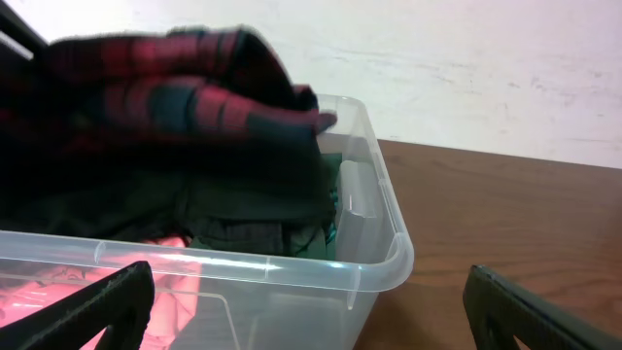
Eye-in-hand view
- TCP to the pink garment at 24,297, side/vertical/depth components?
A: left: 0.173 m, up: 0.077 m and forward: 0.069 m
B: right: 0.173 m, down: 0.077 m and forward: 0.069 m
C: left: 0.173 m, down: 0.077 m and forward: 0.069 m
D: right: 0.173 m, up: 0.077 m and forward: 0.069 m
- C
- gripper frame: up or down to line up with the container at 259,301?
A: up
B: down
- B
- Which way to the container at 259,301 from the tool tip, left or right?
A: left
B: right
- A
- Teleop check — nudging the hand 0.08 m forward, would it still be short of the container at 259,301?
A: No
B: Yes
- A
